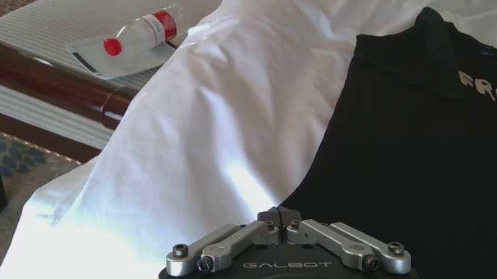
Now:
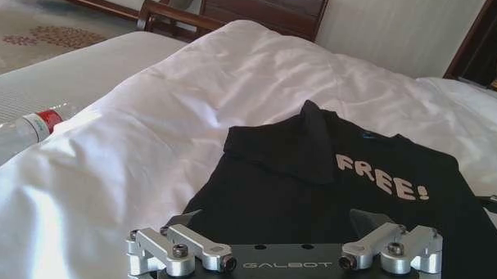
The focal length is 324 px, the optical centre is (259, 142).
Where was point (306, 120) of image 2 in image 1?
[426, 33]
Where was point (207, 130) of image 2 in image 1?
[324, 41]
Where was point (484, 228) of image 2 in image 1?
out of view
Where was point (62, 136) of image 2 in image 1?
[211, 41]
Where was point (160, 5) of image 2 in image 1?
out of view
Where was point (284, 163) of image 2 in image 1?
[406, 80]
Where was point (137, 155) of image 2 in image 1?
[275, 63]
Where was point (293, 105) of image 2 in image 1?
[403, 16]
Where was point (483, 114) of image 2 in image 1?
out of view
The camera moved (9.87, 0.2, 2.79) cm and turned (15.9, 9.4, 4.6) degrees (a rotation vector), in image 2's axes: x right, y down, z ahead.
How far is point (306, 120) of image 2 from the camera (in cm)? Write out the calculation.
Same point in image 1: (426, 33)
Lens distortion: small
Corrected for the turn = (426, 33) rotated by (-15.9, -9.4, -4.6) degrees = (352, 121)
Disparity in x = 352 - 306 = 46 px
Pixels from centre = 352 - 259 = 93 px
Depth = (focal length * move right - pixels from centre * move ahead) / disparity = (324 * 9.87 - 93 * 2.79) / 46 = (3197.88 - 259.47) / 46 = 2938.41 / 46 = 63.9 cm
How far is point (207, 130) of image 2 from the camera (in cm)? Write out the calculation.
Same point in image 1: (324, 41)
Lens distortion: small
Corrected for the turn = (324, 41) rotated by (-15.9, -9.4, -4.6) degrees = (264, 133)
Disparity in x = 264 - 207 = 57 px
Pixels from centre = 264 - 259 = 5 px
Depth = (focal length * move right - pixels from centre * move ahead) / disparity = (324 * 9.87 - 5 * 2.79) / 57 = (3197.88 - 13.95) / 57 = 3183.93 / 57 = 55.9 cm
